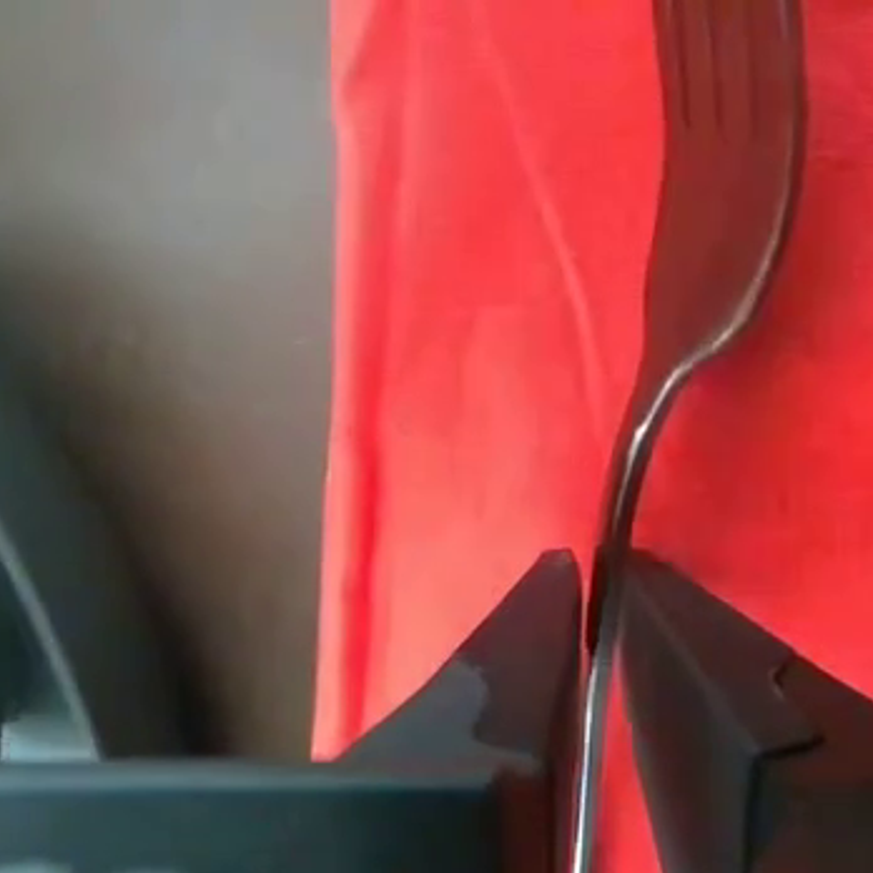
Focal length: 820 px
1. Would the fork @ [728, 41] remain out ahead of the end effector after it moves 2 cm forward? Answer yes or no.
no
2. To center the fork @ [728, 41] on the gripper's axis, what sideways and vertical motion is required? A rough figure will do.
The gripper should go 1 cm right and 7 cm up.
